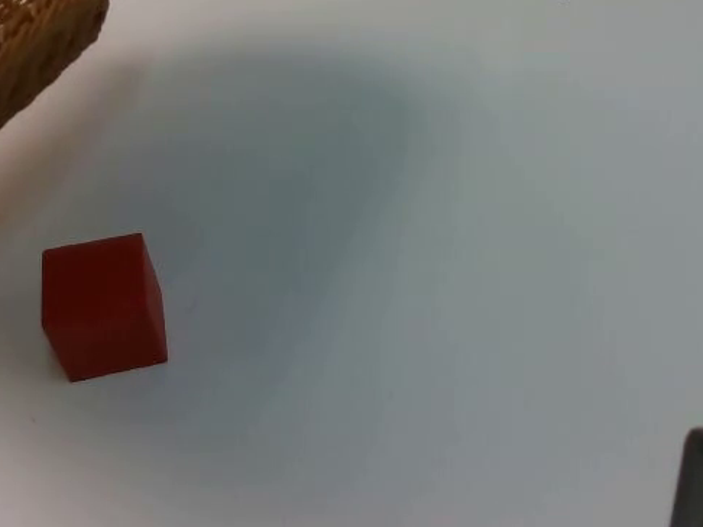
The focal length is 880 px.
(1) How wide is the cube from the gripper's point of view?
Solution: 5.9 cm
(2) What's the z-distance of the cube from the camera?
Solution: 41.8 cm
